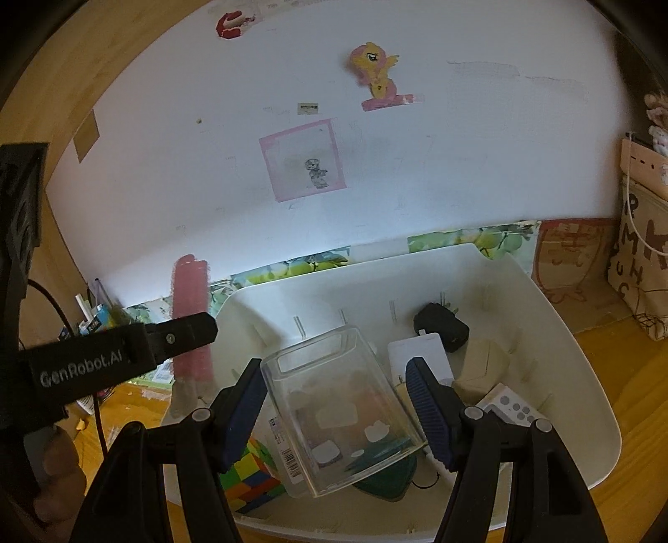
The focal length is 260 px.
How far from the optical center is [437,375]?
198mm

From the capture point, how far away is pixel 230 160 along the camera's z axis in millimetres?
221

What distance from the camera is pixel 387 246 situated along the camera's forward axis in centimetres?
25.8

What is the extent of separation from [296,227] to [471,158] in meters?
0.190

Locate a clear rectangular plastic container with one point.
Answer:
[334, 401]

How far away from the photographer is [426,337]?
0.766 ft

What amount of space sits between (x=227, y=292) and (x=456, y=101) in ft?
1.109

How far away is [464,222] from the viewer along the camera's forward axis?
0.762 feet

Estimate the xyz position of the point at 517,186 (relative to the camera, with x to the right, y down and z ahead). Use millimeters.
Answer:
(184, -111, 199)

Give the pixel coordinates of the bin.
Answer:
[585, 376]

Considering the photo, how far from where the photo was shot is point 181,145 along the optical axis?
0.209 meters

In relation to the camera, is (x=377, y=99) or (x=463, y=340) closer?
(x=377, y=99)

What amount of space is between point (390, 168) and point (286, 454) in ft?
0.850

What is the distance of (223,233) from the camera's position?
10.69 inches

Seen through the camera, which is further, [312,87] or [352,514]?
[312,87]

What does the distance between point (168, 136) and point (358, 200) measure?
23.0 cm

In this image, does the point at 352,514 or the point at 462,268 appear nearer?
the point at 352,514

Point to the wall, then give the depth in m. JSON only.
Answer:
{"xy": [459, 166], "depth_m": 0.201}

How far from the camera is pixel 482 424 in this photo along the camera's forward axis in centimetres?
6.2

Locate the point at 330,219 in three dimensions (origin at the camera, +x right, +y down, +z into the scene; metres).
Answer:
(-0.008, -0.075, 0.251)
